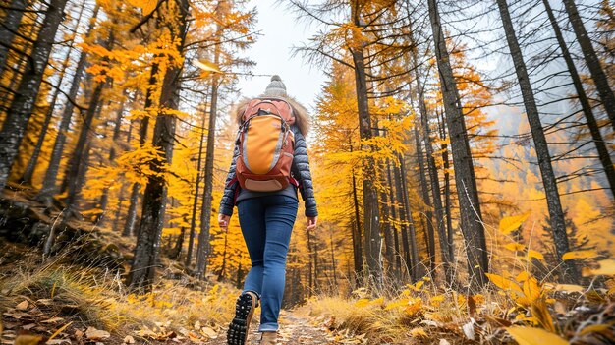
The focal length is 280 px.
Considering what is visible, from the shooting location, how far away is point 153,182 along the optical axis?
218 inches

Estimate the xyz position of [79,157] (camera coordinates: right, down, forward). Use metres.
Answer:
(-8.57, -0.55, 10.45)

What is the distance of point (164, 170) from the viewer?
5.57 metres

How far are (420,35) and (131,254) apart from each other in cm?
1065

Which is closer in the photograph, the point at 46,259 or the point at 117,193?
the point at 46,259

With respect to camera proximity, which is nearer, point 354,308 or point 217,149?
point 354,308

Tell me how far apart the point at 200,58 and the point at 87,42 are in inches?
148

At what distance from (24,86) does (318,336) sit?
432 cm

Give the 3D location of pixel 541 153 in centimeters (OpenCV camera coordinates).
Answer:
(676, -54, 804)

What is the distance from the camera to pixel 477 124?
11375mm

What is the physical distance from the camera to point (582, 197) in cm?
5091

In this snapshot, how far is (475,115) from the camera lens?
1177 cm

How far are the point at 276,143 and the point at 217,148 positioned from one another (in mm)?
15635

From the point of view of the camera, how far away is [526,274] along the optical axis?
4.64 feet

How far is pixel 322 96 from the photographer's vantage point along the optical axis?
10.7 meters

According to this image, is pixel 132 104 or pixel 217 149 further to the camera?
pixel 217 149

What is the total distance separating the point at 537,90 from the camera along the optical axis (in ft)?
24.6

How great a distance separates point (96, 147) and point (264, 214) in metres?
16.0

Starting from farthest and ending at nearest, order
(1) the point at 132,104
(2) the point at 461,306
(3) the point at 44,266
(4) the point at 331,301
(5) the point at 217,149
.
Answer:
(5) the point at 217,149, (1) the point at 132,104, (4) the point at 331,301, (3) the point at 44,266, (2) the point at 461,306

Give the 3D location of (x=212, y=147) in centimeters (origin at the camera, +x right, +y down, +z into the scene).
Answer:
(-398, -103, 1170)

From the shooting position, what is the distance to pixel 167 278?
10219 mm

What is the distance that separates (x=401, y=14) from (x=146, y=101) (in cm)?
779

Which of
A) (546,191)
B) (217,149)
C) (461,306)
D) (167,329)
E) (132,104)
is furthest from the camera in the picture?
(217,149)
